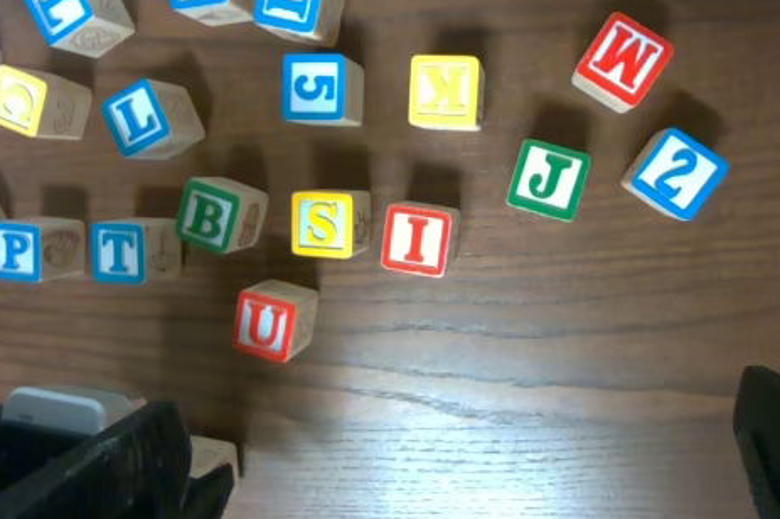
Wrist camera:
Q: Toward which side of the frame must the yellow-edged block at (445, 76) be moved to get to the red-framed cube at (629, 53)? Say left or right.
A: Right.
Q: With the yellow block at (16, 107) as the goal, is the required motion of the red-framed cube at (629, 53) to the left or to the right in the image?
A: Left.
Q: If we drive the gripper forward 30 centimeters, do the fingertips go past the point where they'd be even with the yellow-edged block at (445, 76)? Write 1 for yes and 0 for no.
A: 1
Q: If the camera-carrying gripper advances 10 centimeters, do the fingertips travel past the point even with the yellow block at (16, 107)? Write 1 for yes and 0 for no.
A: 0
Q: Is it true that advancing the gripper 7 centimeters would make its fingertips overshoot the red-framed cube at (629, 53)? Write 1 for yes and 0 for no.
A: 0
